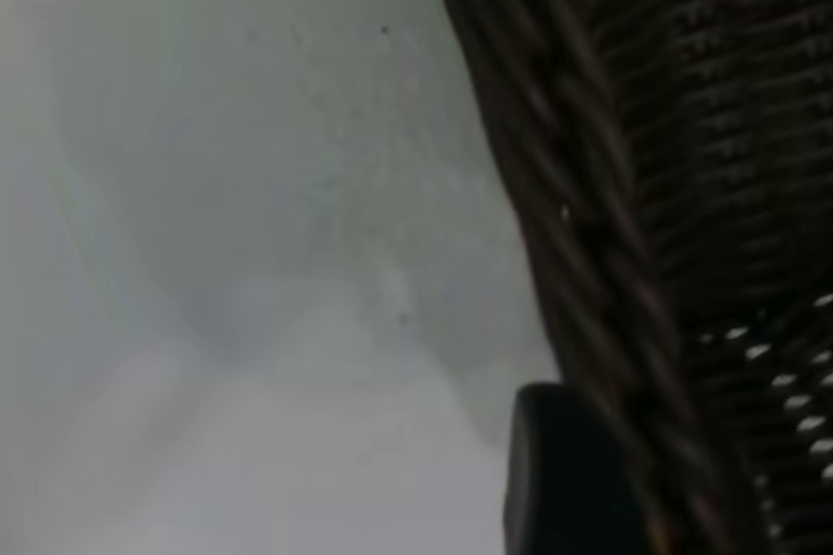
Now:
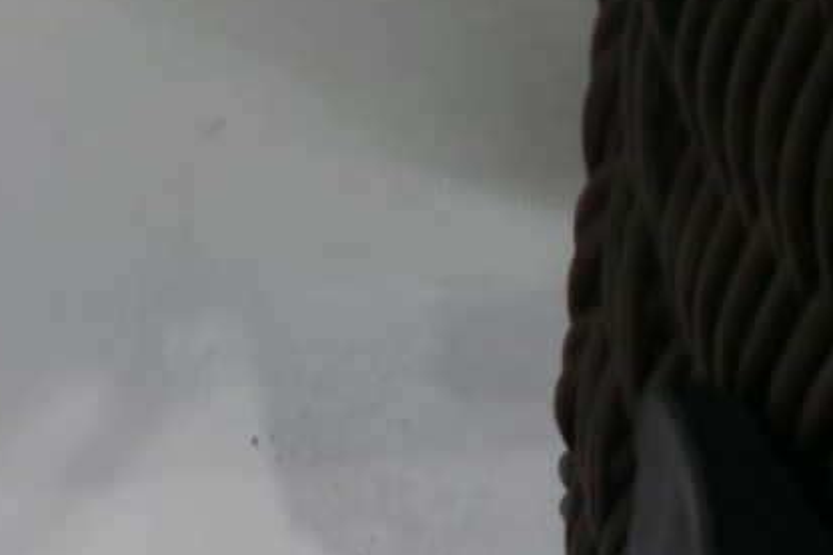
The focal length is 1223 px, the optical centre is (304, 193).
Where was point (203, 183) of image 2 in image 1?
[367, 91]
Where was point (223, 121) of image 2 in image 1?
[386, 35]
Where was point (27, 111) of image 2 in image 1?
[221, 23]
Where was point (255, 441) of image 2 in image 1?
[404, 326]
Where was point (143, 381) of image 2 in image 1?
[309, 267]
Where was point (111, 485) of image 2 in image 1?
[278, 360]
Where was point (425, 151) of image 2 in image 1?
hidden
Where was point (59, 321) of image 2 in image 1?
[240, 210]
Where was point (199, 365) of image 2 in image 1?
[357, 255]
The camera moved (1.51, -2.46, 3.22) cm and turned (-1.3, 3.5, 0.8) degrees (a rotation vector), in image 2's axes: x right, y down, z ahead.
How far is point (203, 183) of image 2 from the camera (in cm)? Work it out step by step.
Match in image 1: (367, 91)
Lens distortion: small
Without the rotation = (367, 91) rotated by (1.3, -3.5, -0.8) degrees = (291, 63)
Parallax in y = 63 - 183 = -120 px
Pixels from centre = 63 - 193 = -130 px
Depth = (focal length * move down - pixels from centre * move ahead) / parallax = (1223 * (-2.46) - (-130) * 3.22) / (-120) = (-3008.58 - (-418.6)) / (-120) = -2589.98 / (-120) = 21.6 cm
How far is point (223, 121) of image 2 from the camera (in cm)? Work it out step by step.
Match in image 1: (386, 35)
Lens distortion: small
Without the rotation = (386, 35) rotated by (1.3, -3.5, -0.8) degrees = (309, 6)
Parallax in y = 6 - 121 = -115 px
Pixels from centre = 6 - 193 = -187 px
Depth = (focal length * move down - pixels from centre * move ahead) / parallax = (1223 * (-2.46) - (-187) * 3.22) / (-115) = (-3008.58 - (-602.14)) / (-115) = -2406.44 / (-115) = 20.9 cm
